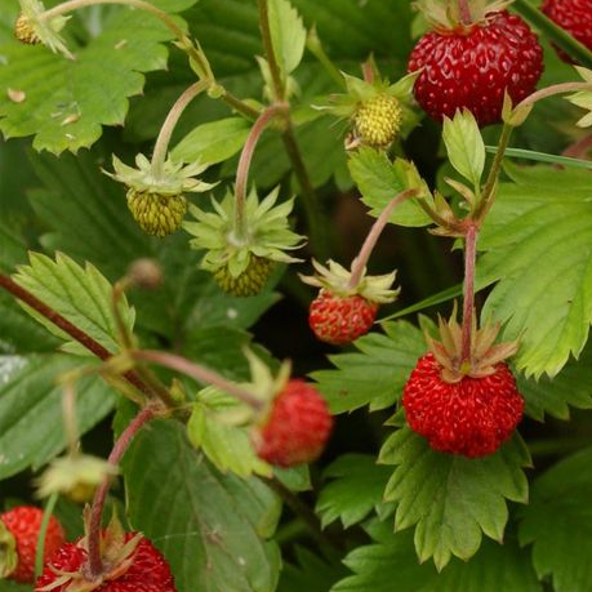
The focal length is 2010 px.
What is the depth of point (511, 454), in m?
0.237
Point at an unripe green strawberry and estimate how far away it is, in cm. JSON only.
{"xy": [156, 210], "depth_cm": 22.8}
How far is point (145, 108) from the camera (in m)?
0.272
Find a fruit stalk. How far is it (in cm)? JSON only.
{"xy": [103, 492], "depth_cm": 21.3}
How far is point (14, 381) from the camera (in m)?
0.259
